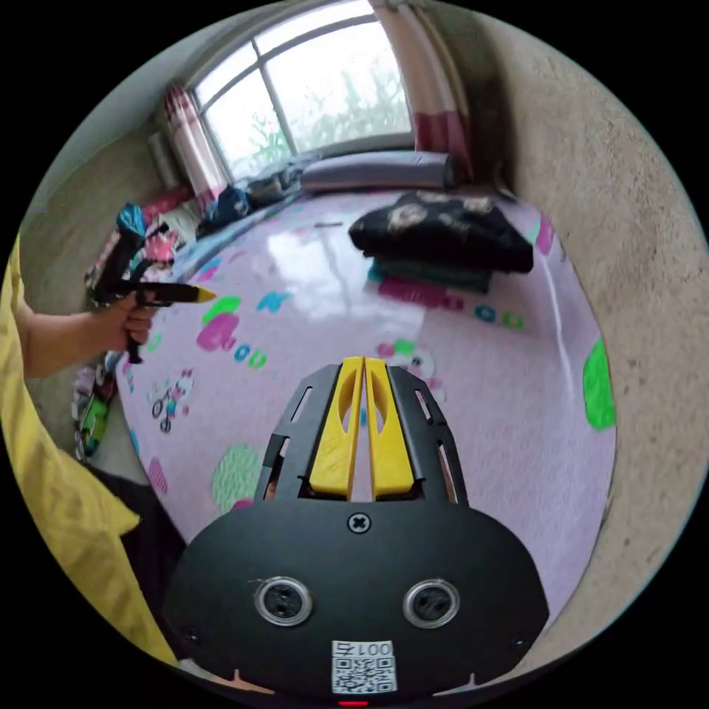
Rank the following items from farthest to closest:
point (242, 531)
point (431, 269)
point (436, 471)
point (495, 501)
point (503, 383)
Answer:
point (431, 269)
point (503, 383)
point (495, 501)
point (436, 471)
point (242, 531)

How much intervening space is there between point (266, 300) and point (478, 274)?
52.0 cm

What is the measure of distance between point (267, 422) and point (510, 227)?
641mm

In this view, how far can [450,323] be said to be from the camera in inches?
14.79

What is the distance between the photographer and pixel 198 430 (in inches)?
12.86

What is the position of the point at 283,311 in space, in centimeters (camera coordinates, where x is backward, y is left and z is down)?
(-47.4, 17.4, -12.0)

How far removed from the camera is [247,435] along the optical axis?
0.311 meters

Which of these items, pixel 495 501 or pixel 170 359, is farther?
pixel 170 359

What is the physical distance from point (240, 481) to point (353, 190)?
153.4 cm

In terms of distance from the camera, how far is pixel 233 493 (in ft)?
0.838

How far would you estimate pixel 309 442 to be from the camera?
0.072 metres

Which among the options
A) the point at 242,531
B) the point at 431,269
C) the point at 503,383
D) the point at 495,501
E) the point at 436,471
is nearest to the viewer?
the point at 242,531

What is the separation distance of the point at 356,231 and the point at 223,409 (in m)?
0.473

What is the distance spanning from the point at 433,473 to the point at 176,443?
487 mm

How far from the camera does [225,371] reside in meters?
0.400

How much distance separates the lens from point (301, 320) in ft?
1.452

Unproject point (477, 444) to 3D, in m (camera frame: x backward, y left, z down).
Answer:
(-0.250, -0.170, 0.116)

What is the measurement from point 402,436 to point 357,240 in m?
0.478

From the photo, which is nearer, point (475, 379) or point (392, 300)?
point (475, 379)

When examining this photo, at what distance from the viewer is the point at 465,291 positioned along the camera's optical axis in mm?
418

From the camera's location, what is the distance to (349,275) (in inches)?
20.14

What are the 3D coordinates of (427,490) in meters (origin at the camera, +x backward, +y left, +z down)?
(-0.056, -0.022, 0.040)

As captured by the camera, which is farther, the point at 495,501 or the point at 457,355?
the point at 457,355
